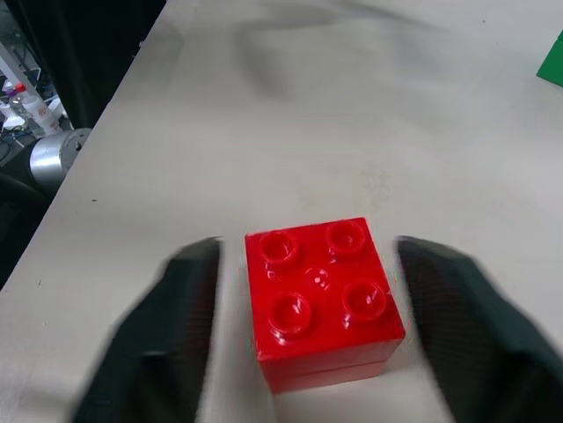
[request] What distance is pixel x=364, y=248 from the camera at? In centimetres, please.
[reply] About 8.5 centimetres from the camera.
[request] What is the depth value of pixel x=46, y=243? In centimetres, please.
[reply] It's about 12.9 centimetres away.
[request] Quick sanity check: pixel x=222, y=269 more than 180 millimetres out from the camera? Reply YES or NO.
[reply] NO
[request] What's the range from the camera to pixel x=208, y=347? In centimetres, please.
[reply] I'd say 8.6 centimetres.
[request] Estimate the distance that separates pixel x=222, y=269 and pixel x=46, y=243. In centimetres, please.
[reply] Just about 7.0 centimetres.
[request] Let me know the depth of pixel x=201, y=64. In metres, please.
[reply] 0.197 metres from the camera.
